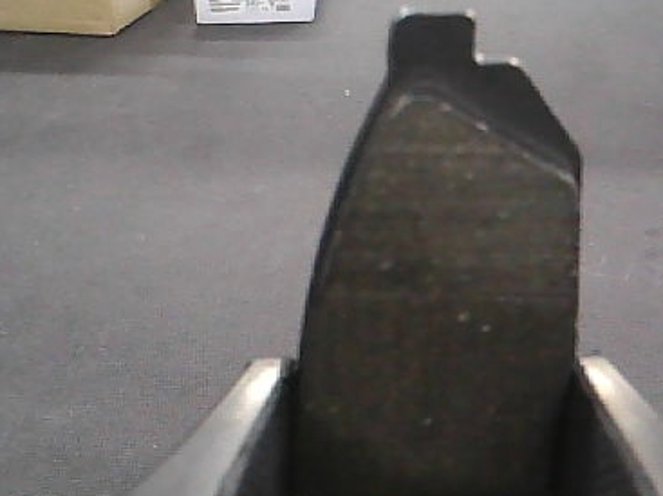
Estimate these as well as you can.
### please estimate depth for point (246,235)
Roughly 665 mm

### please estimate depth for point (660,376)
Roughly 503 mm

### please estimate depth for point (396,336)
Roughly 120 mm

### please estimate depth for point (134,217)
Roughly 697 mm

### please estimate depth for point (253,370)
Roughly 129 mm

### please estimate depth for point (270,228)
Roughly 672 mm

